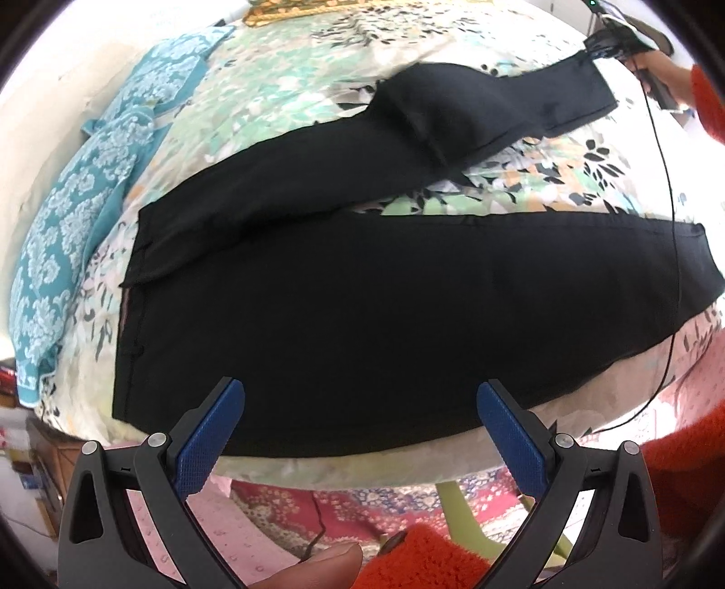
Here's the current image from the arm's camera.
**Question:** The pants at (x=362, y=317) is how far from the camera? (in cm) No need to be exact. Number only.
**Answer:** 23

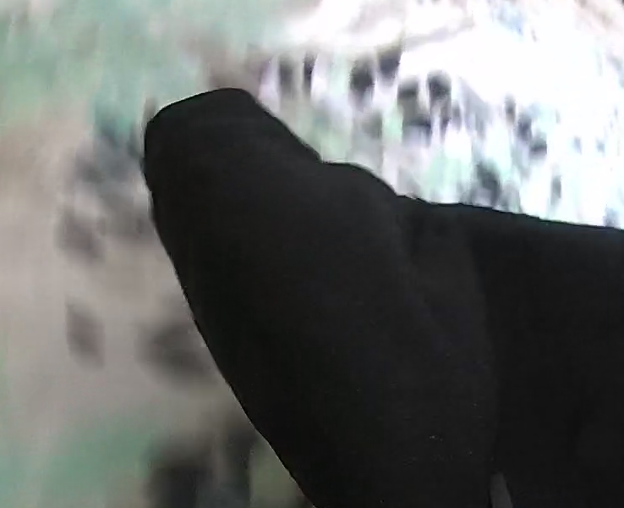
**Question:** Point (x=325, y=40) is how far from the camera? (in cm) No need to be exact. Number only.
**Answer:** 45

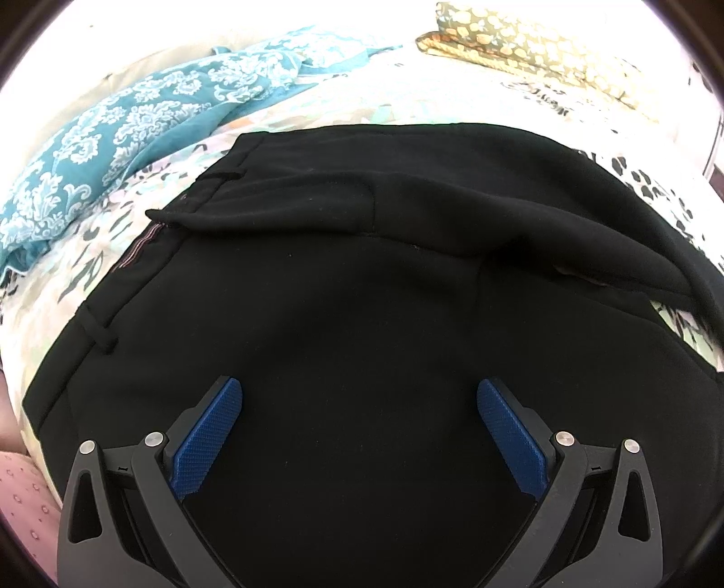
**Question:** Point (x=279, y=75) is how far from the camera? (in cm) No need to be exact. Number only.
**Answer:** 40

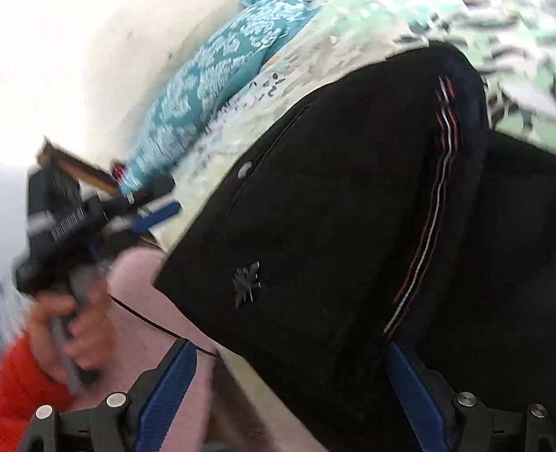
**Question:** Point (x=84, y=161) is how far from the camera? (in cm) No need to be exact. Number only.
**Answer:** 86

